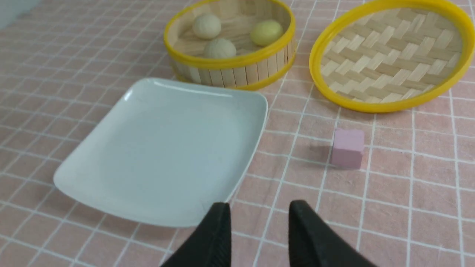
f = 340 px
In this photo, which way must the yellow bun travel vertically to reach the small pink cube at (x=349, y=142): up or down? down
Which direction in the image, down or up, should the white plate at (x=159, y=162) be moved toward the yellow bun? up
Which horizontal direction in the frame leads the steamer basket at (x=248, y=71) to the shallow yellow-rimmed tray at (x=391, y=55)? right
Given a 2.2 cm finger opening, is the small pink cube at (x=349, y=142) too wide? Reply YES or NO. YES
To reach the shallow yellow-rimmed tray at (x=391, y=55), which way would the yellow bun need to slide across the image, right or left? right
For the white plate at (x=159, y=162) to end up at the shallow yellow-rimmed tray at (x=391, y=55), does it shift right or left? right
Is the yellow bun positioned on the right or on the left of the small pink cube at (x=349, y=142), as seen in the image? left
Toward the small pink cube at (x=349, y=142) in the image: is the shallow yellow-rimmed tray at (x=391, y=55) moved up or down? down
